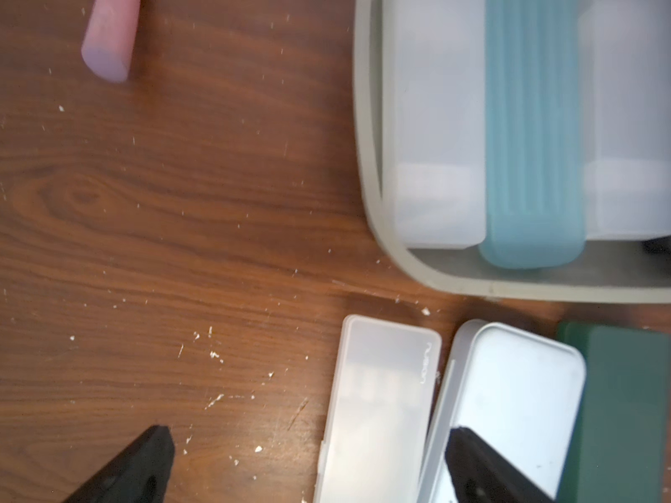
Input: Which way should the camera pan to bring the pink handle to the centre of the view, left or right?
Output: left
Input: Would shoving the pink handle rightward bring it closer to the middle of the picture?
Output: yes
